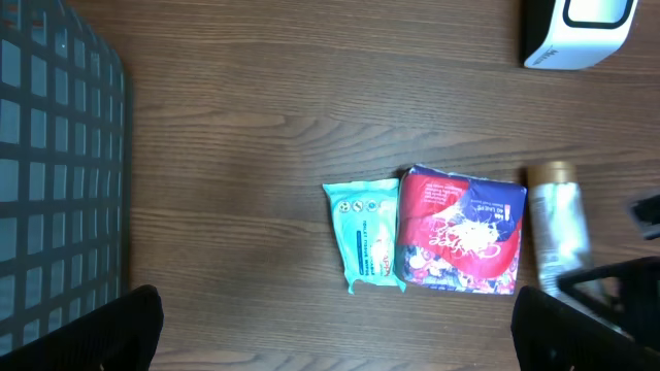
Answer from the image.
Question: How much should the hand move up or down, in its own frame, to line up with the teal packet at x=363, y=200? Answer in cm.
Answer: It's 10.8 centimeters down.

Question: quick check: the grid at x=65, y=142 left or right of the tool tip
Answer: Looks like left.

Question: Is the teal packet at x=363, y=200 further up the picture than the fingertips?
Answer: Yes.

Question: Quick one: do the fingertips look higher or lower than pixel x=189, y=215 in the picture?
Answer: The fingertips are lower in the picture.

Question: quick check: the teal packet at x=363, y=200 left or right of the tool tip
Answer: Looks like right.

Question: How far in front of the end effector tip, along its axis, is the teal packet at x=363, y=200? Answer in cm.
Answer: 26.2 centimeters.

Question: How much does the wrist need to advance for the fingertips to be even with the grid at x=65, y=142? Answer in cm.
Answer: Close to 17.6 centimeters.

